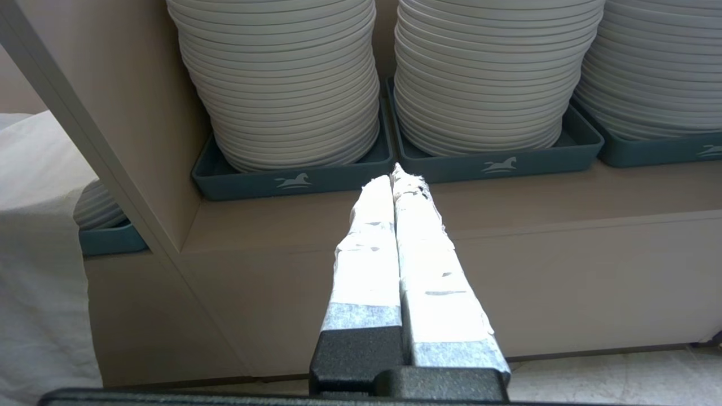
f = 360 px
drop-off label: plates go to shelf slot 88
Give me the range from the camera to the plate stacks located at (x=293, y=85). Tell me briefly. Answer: The plate stacks located at (x=293, y=85) has a depth from the camera of 14.8in.
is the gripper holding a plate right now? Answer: No, it's empty.
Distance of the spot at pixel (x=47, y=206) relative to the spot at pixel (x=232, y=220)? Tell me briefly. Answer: The estimated distance from the spot at pixel (x=47, y=206) to the spot at pixel (x=232, y=220) is 7.3in.
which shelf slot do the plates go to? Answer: Slot 88.
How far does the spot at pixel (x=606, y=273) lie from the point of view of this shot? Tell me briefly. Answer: The distance between the lens and the spot at pixel (x=606, y=273) is 17.5in.
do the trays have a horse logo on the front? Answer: Yes, there's a light horse logo on the front of the trays.
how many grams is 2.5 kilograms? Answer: 2.5 kilograms is 2500 grams.
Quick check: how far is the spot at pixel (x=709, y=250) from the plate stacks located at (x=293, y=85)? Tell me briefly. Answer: Going straight from the spot at pixel (x=709, y=250) to the plate stacks located at (x=293, y=85) covers 20.5in.
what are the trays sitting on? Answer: A beige shelf.
